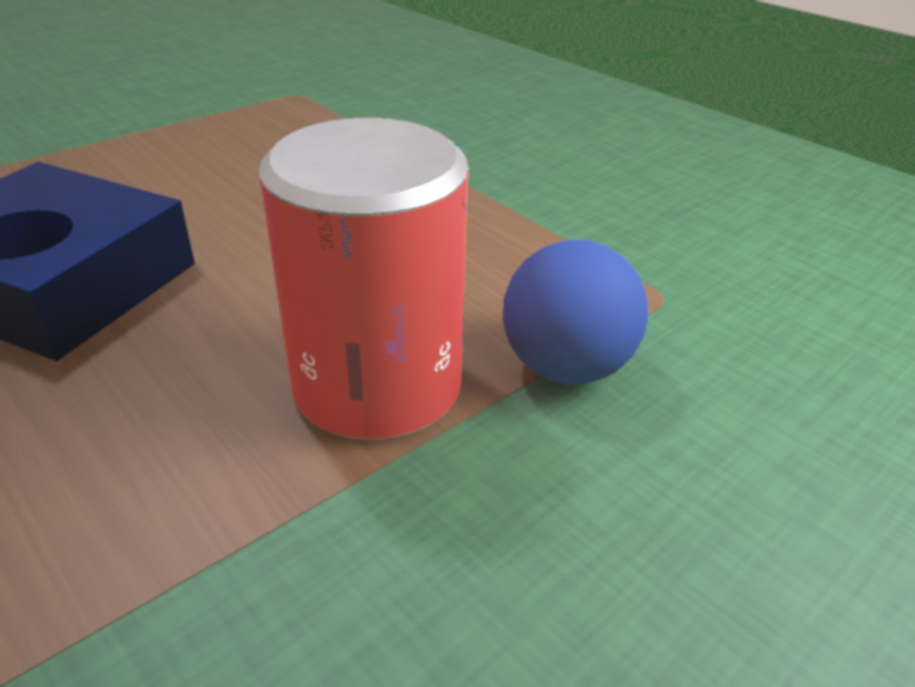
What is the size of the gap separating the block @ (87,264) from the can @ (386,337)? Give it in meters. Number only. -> 0.10
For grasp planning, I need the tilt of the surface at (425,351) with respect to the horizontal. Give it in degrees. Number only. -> 90
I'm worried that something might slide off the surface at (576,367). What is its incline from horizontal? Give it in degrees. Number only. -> 79
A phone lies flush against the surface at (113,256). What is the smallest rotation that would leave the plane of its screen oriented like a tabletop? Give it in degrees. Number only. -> 90
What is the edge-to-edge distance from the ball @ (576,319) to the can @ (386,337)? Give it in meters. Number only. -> 0.02
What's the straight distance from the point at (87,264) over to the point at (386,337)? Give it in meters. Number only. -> 0.16
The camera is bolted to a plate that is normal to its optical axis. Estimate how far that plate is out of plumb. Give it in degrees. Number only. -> 38
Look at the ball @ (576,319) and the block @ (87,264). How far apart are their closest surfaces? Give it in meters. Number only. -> 0.18
